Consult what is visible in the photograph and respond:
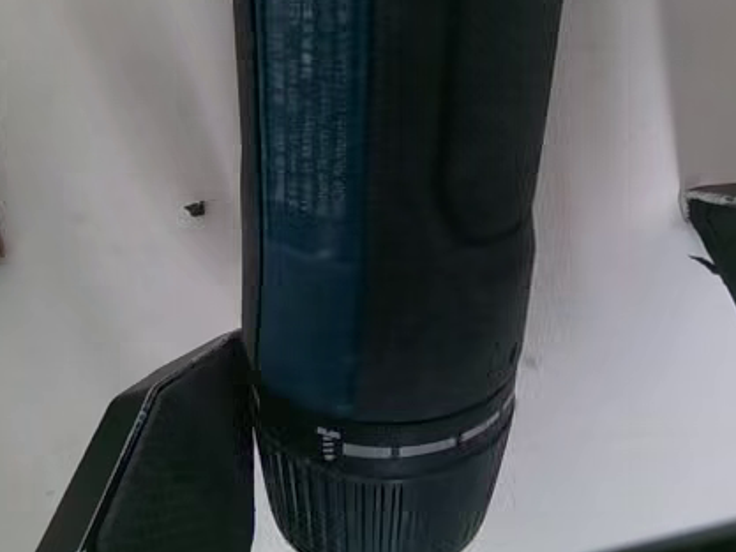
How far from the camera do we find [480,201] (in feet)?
0.25

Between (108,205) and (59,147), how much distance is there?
0.043 feet

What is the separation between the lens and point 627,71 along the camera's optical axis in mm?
97

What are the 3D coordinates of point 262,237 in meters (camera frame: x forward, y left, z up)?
(0.083, 0.012, 0.005)

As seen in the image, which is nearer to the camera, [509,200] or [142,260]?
[509,200]

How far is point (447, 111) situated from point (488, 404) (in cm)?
4.1

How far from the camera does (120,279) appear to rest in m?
0.14

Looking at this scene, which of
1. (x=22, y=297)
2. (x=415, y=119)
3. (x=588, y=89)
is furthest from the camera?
(x=22, y=297)

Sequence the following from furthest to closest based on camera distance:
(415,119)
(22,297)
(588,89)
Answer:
(22,297), (588,89), (415,119)

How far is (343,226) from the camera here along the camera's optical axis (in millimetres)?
75

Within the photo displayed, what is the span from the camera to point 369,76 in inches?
2.68

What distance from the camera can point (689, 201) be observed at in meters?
0.10

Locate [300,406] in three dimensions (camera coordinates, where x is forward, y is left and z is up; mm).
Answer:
(89, 8, -16)

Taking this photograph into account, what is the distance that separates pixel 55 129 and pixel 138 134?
0.64 inches

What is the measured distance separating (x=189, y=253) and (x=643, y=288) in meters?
0.08

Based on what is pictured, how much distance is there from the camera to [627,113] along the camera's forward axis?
99mm

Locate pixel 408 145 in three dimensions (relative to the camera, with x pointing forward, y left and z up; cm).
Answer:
(7.1, -0.4, 1.3)

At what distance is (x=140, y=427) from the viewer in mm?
78

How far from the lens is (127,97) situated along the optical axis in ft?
0.39

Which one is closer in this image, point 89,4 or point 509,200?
point 509,200

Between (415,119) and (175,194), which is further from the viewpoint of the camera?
(175,194)
